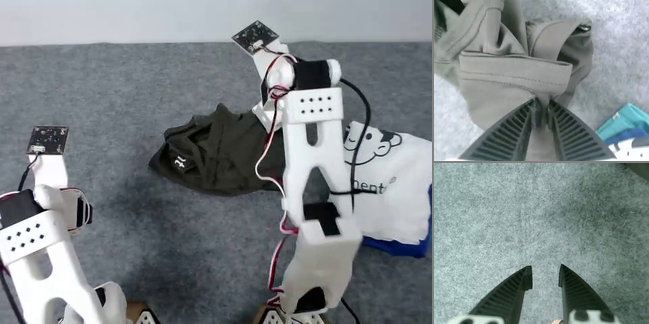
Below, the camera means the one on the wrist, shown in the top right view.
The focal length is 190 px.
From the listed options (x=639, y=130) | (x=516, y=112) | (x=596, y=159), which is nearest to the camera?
(x=596, y=159)

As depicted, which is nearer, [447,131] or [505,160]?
[505,160]

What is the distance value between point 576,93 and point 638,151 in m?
0.099

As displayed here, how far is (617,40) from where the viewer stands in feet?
0.842

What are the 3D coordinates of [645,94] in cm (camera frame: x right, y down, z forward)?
(15.0, 2.0, 27.5)

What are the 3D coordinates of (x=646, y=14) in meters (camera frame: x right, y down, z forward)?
(0.143, -0.090, 0.253)

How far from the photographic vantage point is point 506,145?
0.300 feet

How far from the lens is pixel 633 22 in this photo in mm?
254

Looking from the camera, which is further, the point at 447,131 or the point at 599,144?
the point at 447,131

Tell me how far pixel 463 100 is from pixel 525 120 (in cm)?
16.5

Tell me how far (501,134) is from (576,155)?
0.123 feet

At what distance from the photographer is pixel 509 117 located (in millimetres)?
110

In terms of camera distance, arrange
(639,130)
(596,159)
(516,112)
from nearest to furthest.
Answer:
1. (596,159)
2. (516,112)
3. (639,130)

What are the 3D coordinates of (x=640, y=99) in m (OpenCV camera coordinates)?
(0.144, 0.028, 0.276)

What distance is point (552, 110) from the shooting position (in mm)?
126

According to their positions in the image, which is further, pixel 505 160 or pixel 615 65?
pixel 615 65

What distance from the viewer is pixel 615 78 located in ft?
0.867

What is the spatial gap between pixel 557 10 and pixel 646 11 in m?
0.123

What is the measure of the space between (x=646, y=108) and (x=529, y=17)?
21.2 centimetres

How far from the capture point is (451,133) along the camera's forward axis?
25.8 cm

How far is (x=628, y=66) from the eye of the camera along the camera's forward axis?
0.867ft

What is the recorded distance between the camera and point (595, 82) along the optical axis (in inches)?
10.32

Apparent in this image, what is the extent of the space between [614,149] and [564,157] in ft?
0.519
